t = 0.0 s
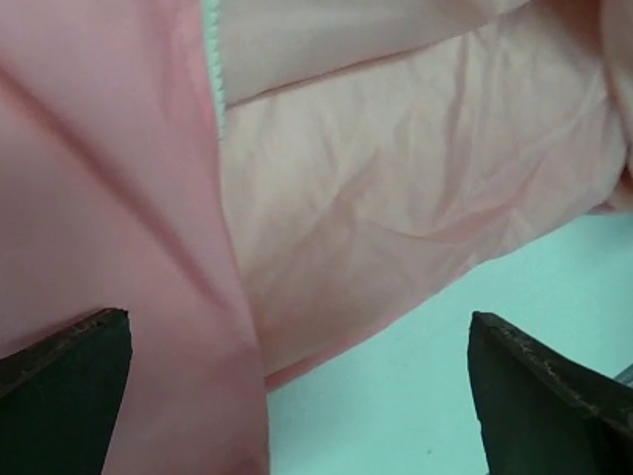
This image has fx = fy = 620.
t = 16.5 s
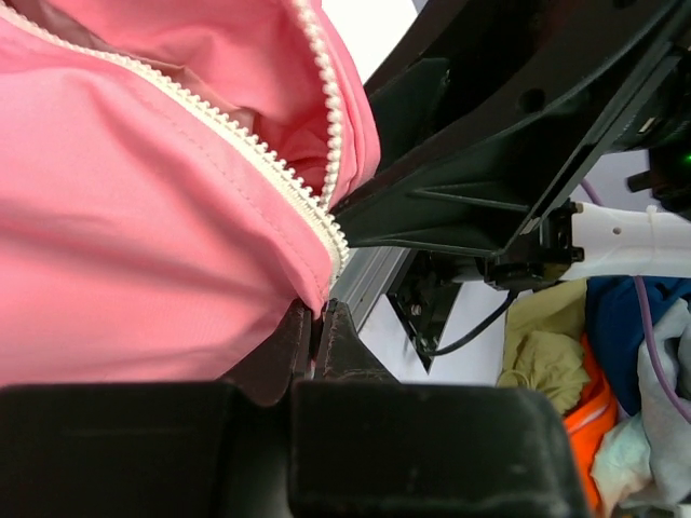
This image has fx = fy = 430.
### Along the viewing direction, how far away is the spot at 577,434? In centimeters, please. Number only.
61.0

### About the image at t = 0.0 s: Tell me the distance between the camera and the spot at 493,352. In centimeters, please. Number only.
12.7

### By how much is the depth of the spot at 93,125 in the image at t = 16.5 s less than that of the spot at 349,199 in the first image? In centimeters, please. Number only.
9.9

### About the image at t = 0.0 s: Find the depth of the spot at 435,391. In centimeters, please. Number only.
27.4

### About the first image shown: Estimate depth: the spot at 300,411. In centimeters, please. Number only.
23.6

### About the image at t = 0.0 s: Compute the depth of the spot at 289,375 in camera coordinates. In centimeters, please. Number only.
21.7

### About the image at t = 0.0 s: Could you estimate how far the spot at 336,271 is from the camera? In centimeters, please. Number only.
21.4

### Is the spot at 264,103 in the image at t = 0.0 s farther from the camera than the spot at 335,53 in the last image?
yes

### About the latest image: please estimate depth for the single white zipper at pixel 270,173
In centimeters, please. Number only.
12.0

